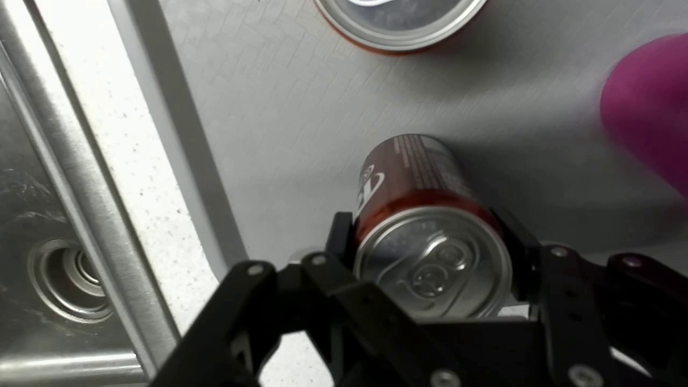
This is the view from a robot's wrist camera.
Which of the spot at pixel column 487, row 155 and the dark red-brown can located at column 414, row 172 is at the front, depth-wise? The dark red-brown can located at column 414, row 172.
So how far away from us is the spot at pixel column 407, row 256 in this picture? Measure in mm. About 135 mm from the camera.
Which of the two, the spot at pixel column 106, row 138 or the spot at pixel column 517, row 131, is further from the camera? The farther one is the spot at pixel column 106, row 138.
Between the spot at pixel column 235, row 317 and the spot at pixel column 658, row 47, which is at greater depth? The spot at pixel column 658, row 47, by depth.
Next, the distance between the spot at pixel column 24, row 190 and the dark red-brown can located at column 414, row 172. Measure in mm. About 469 mm apart.
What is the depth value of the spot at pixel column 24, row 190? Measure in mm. 430 mm from the camera.
